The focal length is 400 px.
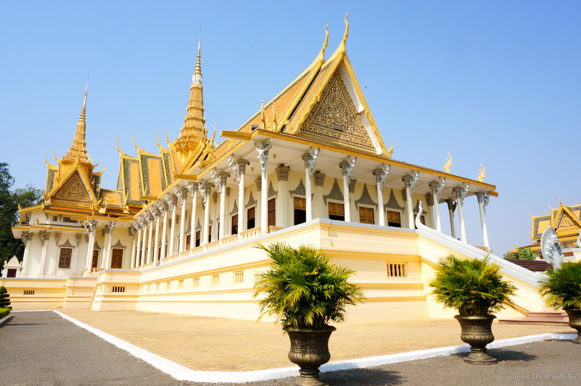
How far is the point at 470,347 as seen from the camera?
17.5 feet

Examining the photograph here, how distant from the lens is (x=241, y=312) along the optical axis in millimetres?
12750

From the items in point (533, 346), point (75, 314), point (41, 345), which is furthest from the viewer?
point (75, 314)

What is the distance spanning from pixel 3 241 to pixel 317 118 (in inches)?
1670

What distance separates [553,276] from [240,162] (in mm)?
11567

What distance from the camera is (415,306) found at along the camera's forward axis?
1182 centimetres

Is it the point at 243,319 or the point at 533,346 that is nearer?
the point at 533,346

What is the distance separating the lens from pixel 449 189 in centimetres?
2145

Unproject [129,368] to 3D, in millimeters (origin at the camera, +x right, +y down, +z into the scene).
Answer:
(-1835, 2003, 4582)

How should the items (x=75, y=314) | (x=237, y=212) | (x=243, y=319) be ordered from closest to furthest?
1. (x=243, y=319)
2. (x=75, y=314)
3. (x=237, y=212)

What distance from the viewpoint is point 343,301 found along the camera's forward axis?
3928mm

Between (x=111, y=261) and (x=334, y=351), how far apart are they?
1241 inches

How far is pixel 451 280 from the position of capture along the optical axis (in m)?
5.10

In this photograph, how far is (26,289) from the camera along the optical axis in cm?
2808

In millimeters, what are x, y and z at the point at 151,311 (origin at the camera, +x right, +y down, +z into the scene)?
(-7141, 6064, 20594)

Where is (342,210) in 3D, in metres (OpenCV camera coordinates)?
(2.48, 0.83, 19.17)

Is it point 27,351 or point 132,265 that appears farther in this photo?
point 132,265

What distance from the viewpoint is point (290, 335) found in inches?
149

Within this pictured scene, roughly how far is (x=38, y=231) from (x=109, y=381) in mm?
34468

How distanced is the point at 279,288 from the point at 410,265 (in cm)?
937

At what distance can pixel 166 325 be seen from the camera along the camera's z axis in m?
10.5

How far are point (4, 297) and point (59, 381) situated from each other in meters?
15.8

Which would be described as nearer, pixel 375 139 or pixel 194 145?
pixel 375 139
